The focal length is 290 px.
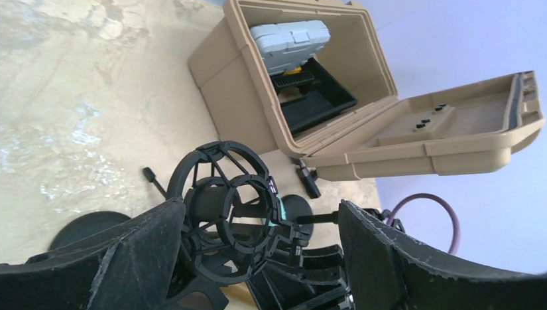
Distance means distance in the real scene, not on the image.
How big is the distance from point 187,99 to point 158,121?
69 millimetres

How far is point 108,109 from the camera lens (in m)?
0.404

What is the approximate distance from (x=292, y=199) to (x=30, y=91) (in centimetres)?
45.2

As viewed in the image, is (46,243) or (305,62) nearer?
(46,243)

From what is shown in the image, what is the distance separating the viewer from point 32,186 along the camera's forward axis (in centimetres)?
33.0

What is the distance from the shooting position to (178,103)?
480mm

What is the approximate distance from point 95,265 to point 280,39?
1.491ft

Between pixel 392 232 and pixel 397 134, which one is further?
pixel 397 134

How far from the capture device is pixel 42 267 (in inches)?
2.44

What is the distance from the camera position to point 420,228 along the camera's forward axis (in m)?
0.831

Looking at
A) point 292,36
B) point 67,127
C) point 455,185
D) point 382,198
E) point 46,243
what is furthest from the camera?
point 382,198

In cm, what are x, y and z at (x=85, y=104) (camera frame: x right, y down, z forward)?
(-25.4, -6.8, 38.5)

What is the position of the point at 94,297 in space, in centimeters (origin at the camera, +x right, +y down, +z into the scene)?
(-4.5, 3.6, 7.1)

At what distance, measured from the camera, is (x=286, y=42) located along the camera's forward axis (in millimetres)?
477

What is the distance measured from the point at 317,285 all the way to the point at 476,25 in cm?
77.9

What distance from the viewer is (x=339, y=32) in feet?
2.315

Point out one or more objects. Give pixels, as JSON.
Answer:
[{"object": "shock mount", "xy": [225, 209]}]

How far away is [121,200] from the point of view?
389 millimetres
